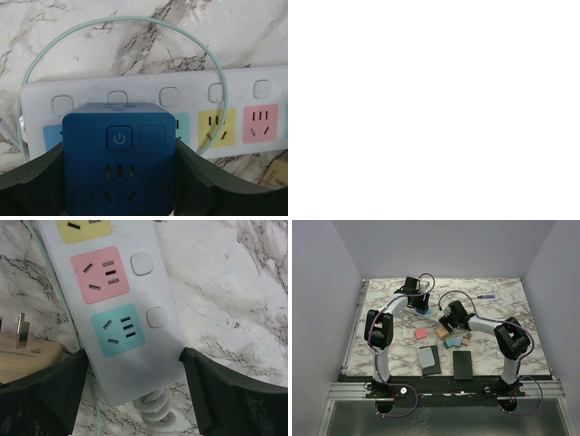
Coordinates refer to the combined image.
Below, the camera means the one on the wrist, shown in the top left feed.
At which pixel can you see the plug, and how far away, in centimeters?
(119, 159), 11.2 centimeters

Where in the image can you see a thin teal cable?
[120,18]

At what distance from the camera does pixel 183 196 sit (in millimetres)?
108

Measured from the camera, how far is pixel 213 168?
0.093 metres

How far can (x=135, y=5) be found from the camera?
193 mm

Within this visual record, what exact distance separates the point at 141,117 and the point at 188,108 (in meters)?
0.083

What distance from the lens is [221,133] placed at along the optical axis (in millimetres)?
195

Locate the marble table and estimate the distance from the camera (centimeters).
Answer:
(9, 34), 17.7 centimeters

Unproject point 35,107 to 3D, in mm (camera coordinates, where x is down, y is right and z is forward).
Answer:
(-1, -87, 170)

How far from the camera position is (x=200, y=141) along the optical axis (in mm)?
192

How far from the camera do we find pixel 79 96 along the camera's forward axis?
173 mm

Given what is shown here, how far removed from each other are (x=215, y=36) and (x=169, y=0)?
5.5 centimetres

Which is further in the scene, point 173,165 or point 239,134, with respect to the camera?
point 239,134

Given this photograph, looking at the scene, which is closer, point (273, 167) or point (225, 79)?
point (225, 79)

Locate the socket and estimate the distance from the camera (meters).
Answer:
(260, 123), 0.200 meters

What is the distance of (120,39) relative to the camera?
0.639ft

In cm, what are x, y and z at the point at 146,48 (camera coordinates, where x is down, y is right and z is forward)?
(-5.4, 0.2, 20.0)

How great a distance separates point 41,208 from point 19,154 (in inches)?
5.22

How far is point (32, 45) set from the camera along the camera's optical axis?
0.596ft

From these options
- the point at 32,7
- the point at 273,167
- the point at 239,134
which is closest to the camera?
the point at 32,7

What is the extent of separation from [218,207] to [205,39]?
0.572ft
